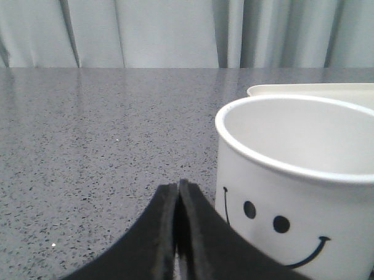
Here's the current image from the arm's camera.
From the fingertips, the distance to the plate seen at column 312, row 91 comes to 40 centimeters.
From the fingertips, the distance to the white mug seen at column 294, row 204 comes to 5 centimeters.
